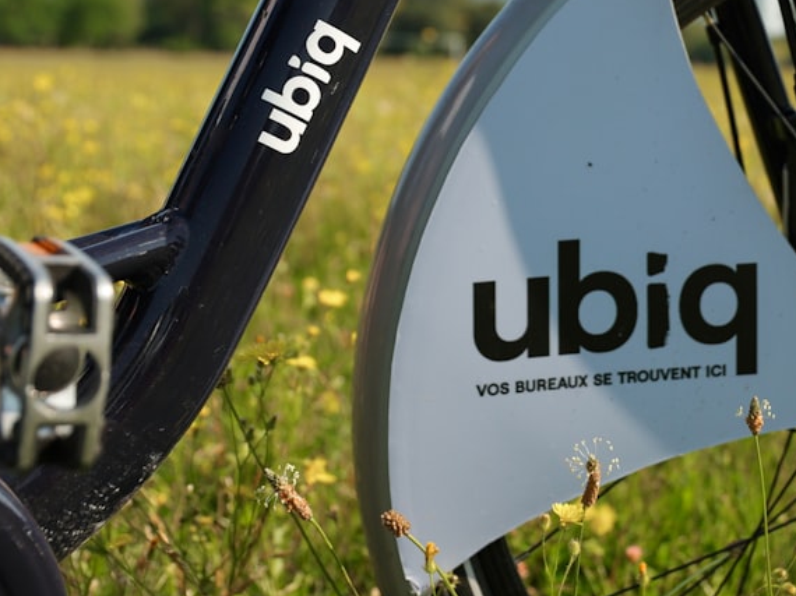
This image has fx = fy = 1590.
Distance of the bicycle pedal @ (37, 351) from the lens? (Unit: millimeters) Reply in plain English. The estimated depth of the bicycle pedal @ (37, 351) from the camera is 667 mm.
